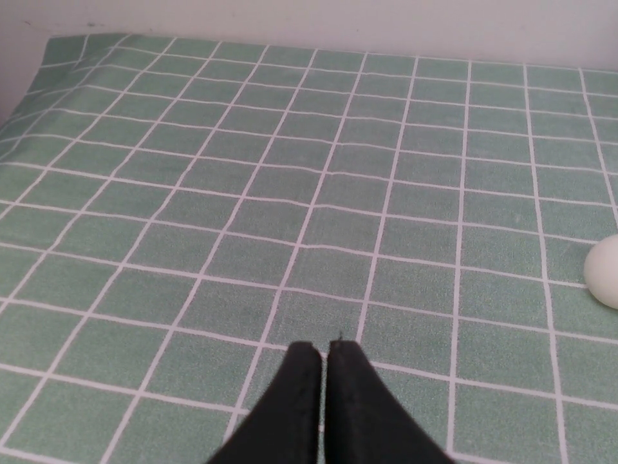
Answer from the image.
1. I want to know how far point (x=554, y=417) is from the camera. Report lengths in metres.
Close to 0.251 m.
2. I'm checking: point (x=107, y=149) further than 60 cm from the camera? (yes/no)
no
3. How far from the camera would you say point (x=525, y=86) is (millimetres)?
It's roughly 468 mm from the lens.
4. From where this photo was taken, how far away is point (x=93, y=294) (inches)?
Point (x=93, y=294) sits about 12.0 in away.
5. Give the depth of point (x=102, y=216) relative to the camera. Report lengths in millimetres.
That's 352 mm.
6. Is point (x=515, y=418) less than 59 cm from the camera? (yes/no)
yes
